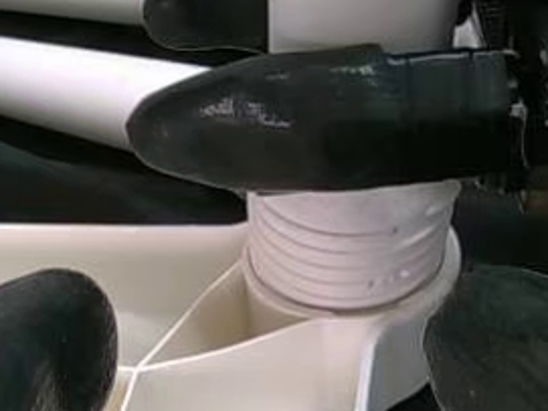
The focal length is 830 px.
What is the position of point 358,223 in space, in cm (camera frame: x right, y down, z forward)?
(1.8, 0.4, 18.0)

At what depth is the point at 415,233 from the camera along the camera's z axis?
18.6 centimetres

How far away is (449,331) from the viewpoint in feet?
0.309

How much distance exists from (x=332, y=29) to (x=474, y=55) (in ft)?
0.093

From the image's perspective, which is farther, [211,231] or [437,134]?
[211,231]

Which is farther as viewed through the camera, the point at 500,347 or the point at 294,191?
the point at 294,191

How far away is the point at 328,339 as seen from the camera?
0.635ft

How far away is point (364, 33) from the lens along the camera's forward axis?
0.539 ft

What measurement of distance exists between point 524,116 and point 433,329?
0.069 m

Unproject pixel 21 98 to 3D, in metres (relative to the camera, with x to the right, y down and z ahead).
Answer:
(-0.106, -0.045, 0.338)

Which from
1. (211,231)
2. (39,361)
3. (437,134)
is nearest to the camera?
(39,361)

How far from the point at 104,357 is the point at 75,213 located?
0.222 meters

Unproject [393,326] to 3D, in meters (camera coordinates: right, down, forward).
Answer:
(0.028, 0.029, 0.194)

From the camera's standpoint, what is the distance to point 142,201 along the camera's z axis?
0.987 feet

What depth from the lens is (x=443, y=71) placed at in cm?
15.2

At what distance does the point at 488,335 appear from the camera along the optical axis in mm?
84

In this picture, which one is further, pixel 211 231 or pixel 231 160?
pixel 211 231

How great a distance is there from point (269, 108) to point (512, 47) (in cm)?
4.7

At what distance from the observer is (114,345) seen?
100 mm

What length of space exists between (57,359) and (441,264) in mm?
140

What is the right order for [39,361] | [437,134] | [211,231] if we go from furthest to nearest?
[211,231]
[437,134]
[39,361]

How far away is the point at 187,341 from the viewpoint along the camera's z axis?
197mm

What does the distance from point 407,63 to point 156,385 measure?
0.090m
